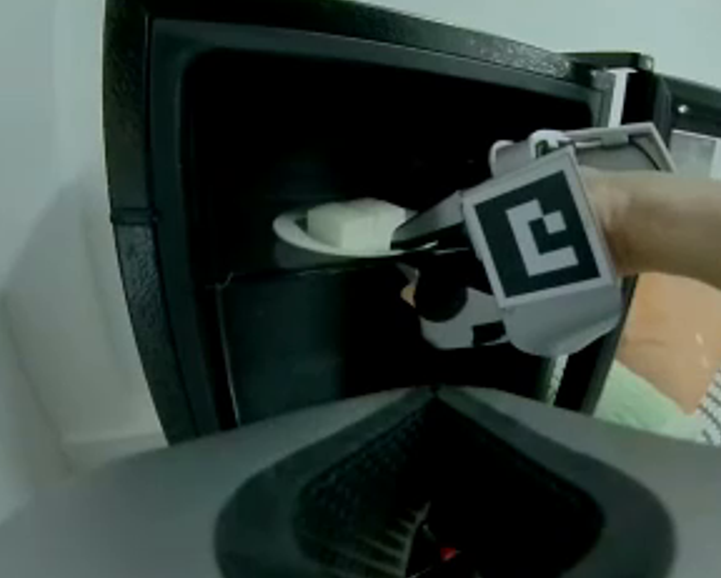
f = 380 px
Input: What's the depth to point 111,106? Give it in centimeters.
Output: Around 15.1 cm
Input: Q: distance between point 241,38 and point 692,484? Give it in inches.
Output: Around 8.9 in
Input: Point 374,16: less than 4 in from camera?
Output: No
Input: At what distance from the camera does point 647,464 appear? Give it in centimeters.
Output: Around 6.2 cm
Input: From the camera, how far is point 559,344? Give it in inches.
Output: Around 6.1 in
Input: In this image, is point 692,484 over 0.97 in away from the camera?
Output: Yes
